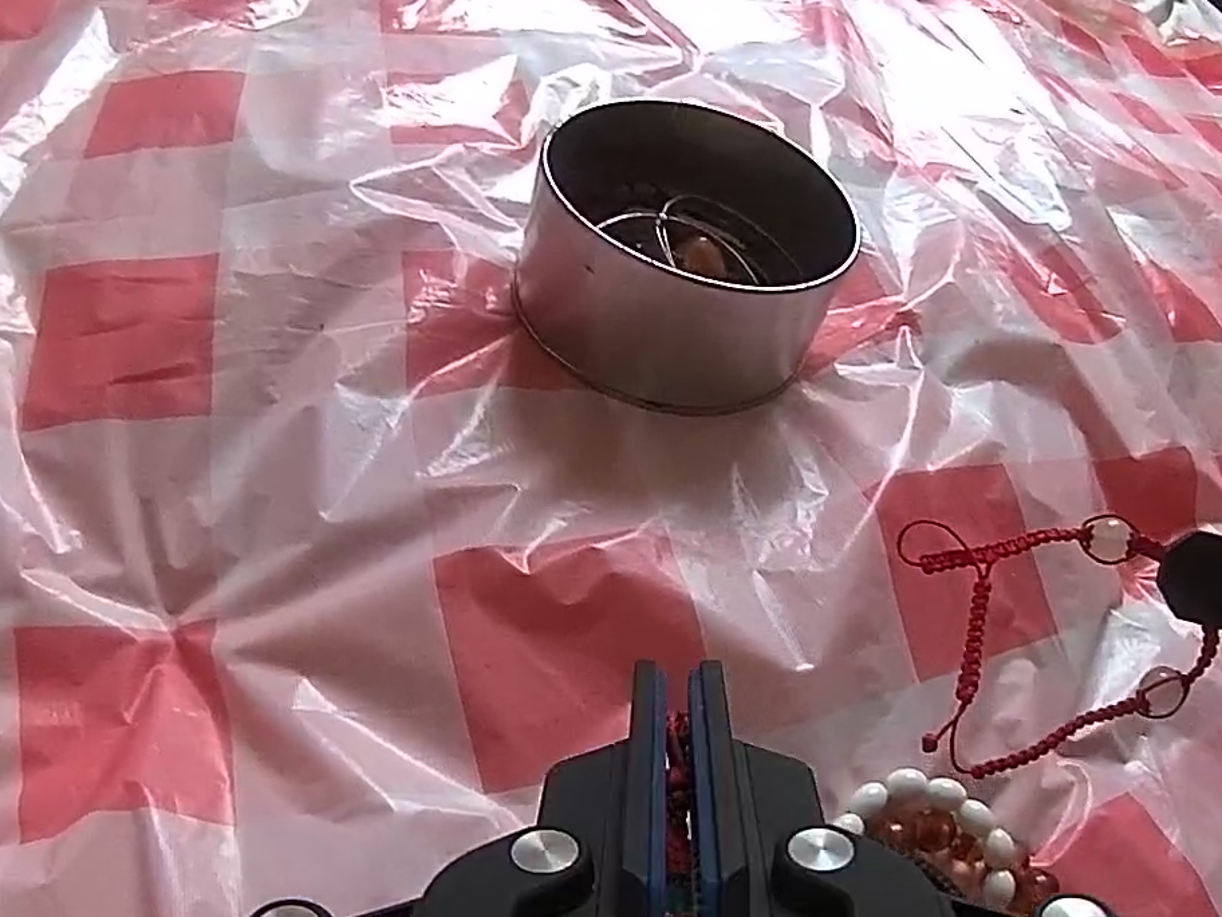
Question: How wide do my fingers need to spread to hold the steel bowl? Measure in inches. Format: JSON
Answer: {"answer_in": 3.3}

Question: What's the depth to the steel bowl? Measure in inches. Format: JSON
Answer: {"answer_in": 10.4}

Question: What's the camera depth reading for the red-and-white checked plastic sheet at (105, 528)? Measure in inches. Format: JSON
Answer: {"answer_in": 6.7}

